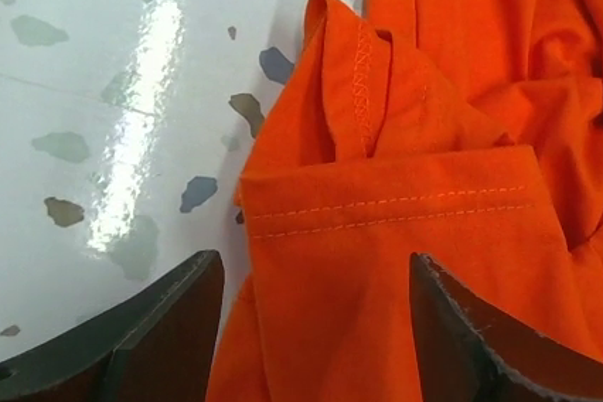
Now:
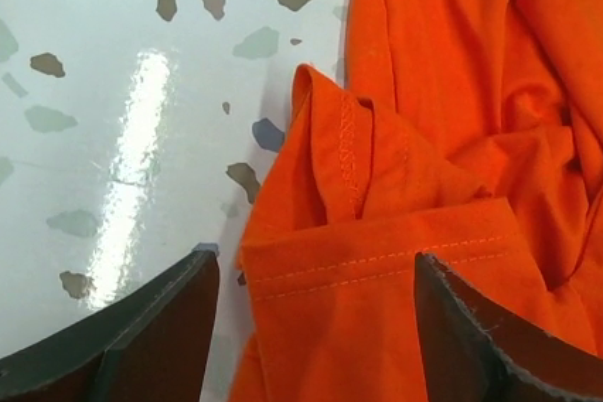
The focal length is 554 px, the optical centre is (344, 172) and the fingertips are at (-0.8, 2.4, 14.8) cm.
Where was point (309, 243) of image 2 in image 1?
[314, 181]
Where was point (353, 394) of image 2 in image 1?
[351, 341]
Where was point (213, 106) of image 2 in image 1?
[217, 30]
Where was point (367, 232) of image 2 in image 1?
[378, 173]
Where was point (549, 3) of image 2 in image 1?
out of view
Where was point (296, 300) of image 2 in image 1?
[297, 241]
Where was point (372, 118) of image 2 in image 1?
[391, 52]
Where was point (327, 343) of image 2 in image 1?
[329, 288]
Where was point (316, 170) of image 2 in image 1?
[326, 103]
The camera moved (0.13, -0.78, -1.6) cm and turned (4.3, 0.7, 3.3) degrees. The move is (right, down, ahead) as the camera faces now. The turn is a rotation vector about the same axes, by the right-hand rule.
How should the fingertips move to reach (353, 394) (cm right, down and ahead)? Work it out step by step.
In image 1: (351, 341)
Lens distortion: small
Without the rotation = (351, 341) rotated by (-4.3, -0.7, -3.3) degrees = (356, 387)
Shift in y = 387 - 394 = -7 px, too small to triangulate
Estimated depth ≈ 17.5 cm
Right of the camera = (x - centre x) · depth / focal length = (353 - 344) · 17.5 / 554 = 0.3 cm
Down from the camera = (y - centre y) · depth / focal length = (394 - 172) · 17.5 / 554 = 7.0 cm
Offset = (right, down, depth) - fingertips = (0.3, 7.0, 17.5) - (-0.8, 2.4, 14.8) = (1.1, 4.6, 2.7) cm
Would closing now pinch that exact spot? no
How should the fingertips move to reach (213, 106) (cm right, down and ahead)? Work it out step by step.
In image 1: (217, 30)
Lens distortion: small
Without the rotation = (217, 30) rotated by (-4.3, -0.7, -3.3) degrees = (205, 81)
Shift in y = 81 - 106 = -25 px
Pixels from centre = 81 - 172 = -91 px
Depth = (focal length · move down - pixels from centre · move ahead) / shift = (554 · (-0.78) - (-91) · (-1.6)) / (-25) = (-432.12 - 145.6) / (-25) = -577.72 / (-25) = 23.1 cm
Right of the camera = (x - centre x) · depth / focal length = (213 - 344) · 23.1 / 554 = -5.5 cm
Down from the camera = (y - centre y) · depth / focal length = (106 - 172) · 23.1 / 554 = -2.8 cm
Offset = (right, down, depth) - fingertips = (-5.5, -2.8, 23.1) - (-0.8, 2.4, 14.8) = (-4.7, -5.2, 8.3) cm
Would closing now pinch that exact spot? no
